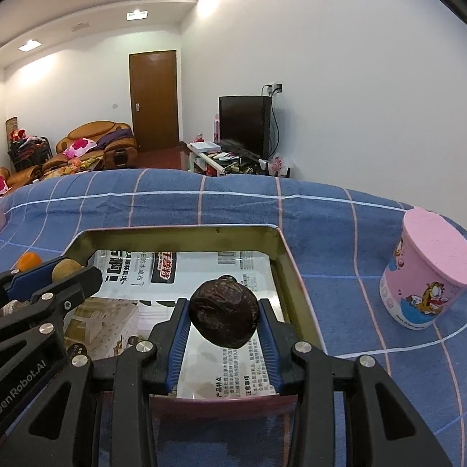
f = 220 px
To end up at the dark wrinkled fruit at pixel x=223, y=308, should the blue cloth at pixel x=341, y=235 be nudged left or right?
[A] left [B] right

[A]

quick one: in the image, would the dark wrinkled fruit at pixel x=223, y=308 go down or up to get to the blue cloth at pixel x=341, y=235?
[A] up [B] down

[A]

Which is it for the blue cloth at pixel x=341, y=235 to reach the dark wrinkled fruit at pixel x=223, y=308: farther from the camera, or closer to it?
[A] farther [B] closer

[B]

